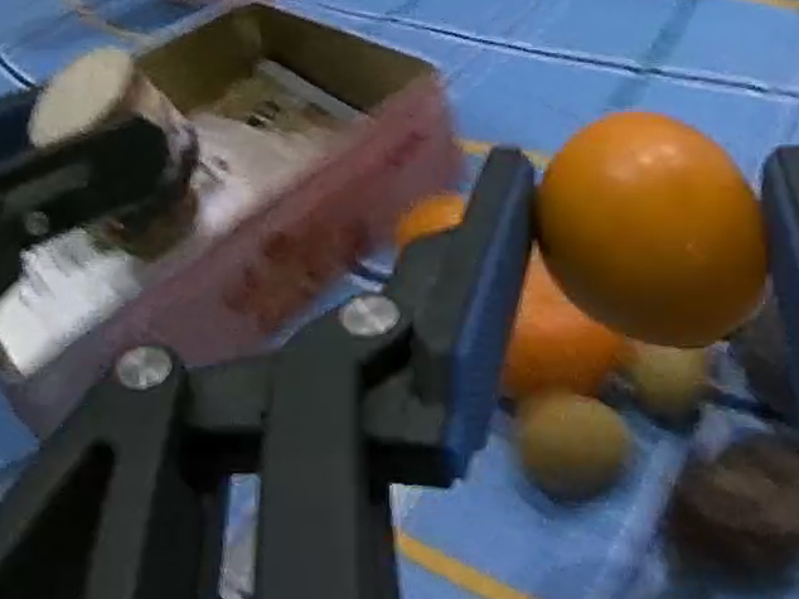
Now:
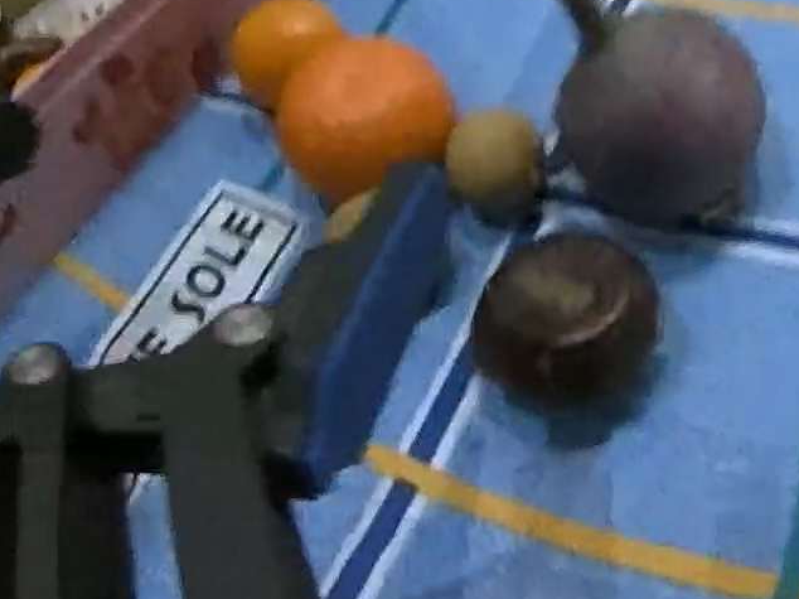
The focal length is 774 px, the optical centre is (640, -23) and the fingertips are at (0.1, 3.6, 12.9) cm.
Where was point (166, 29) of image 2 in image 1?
[328, 214]
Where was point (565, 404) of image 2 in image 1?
[757, 581]
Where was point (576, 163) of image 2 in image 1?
[747, 375]
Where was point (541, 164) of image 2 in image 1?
[714, 375]
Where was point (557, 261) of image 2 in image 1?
[750, 464]
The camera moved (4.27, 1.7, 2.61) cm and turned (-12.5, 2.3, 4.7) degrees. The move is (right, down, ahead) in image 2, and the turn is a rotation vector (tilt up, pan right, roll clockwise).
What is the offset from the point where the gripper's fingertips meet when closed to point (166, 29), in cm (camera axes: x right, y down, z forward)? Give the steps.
Match in image 1: (328, 214)
Lens distortion: too large to triangulate
Depth ≈ 21.2 cm
Right of the camera ≈ -15.0 cm
Down from the camera ≈ 1.7 cm
Offset = (right, down, depth) - fingertips = (-15.0, 1.7, 21.2) - (0.1, 3.6, 12.9) = (-15.1, -1.9, 8.3) cm
Would closing now pinch that exact spot? no
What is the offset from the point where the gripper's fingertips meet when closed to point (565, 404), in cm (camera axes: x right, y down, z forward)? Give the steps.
Match in image 1: (757, 581)
Lens distortion: too large to triangulate
Depth ≈ 13.1 cm
Right of the camera ≈ -1.4 cm
Down from the camera ≈ 8.1 cm
Offset = (right, down, depth) - fingertips = (-1.4, 8.1, 13.1) - (0.1, 3.6, 12.9) = (-1.5, 4.5, 0.2) cm
Would closing now pinch that exact spot? no
